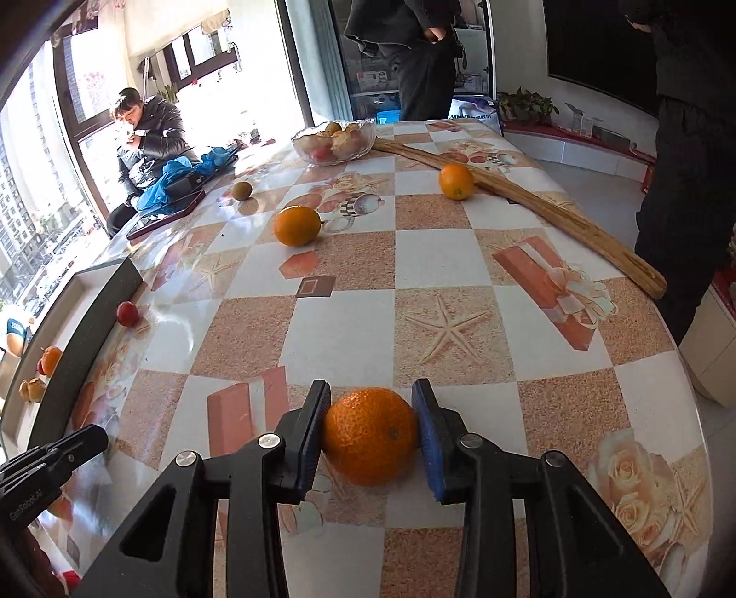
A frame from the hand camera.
Between the point at (410, 347) and the point at (292, 424), which is further from where the shot was taken?
the point at (410, 347)
So how far away from us is the point at (599, 436) in this picture?
roughly 9.4 centimetres
Could you figure out which of the point at (373, 400) and the point at (512, 408) is farther away?
the point at (512, 408)
